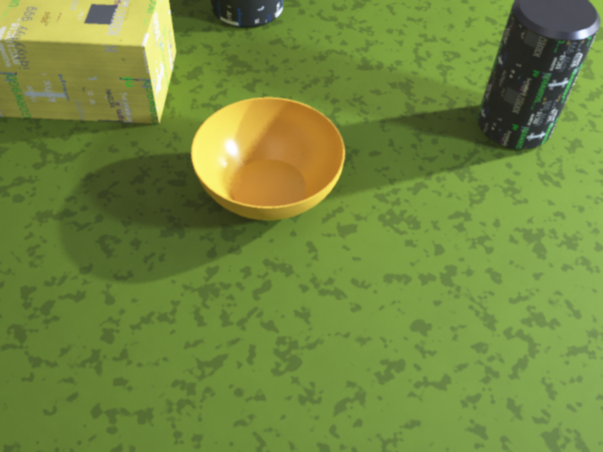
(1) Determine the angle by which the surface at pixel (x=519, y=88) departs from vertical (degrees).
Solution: 0°
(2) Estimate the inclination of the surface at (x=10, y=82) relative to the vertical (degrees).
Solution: 0°
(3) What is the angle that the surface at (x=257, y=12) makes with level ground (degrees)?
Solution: 90°
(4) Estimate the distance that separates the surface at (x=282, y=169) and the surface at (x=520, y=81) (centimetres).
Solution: 20.3 cm
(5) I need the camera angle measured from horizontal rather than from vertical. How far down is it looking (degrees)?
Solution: 52°
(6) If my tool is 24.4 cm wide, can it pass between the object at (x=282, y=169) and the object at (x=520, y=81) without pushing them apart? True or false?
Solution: false
